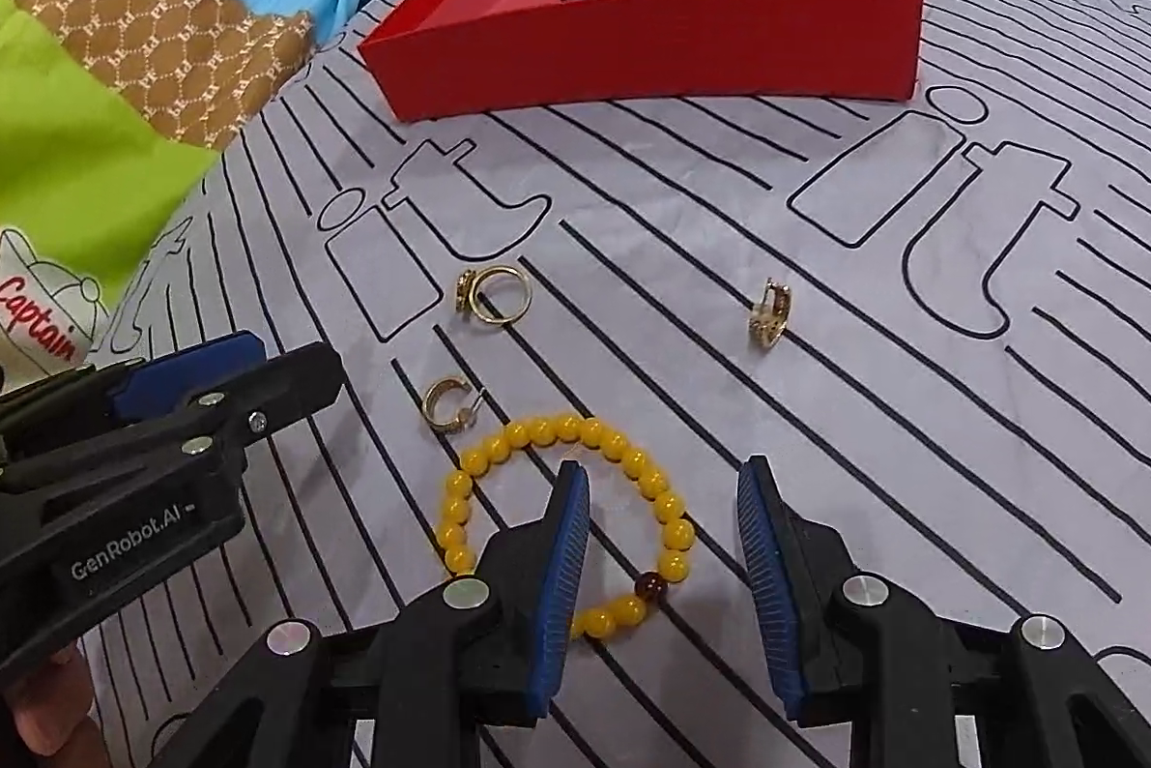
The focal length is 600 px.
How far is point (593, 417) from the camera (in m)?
0.157
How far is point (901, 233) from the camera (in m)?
0.173
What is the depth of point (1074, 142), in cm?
18.2
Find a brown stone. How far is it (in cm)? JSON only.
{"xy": [493, 292], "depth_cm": 19.0}
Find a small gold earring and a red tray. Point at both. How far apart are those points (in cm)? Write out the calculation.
Small gold earring: pixel (768, 313), depth ≈ 16.1 cm
Red tray: pixel (660, 41), depth ≈ 20.6 cm
Offset across the image ≈ 10.8 cm
Depth offset = 20.6 - 16.1 = 4.5 cm
Total distance = √(offset across the image² + depth offset²) = √(10.8² + 4.5²) = 11.7 cm
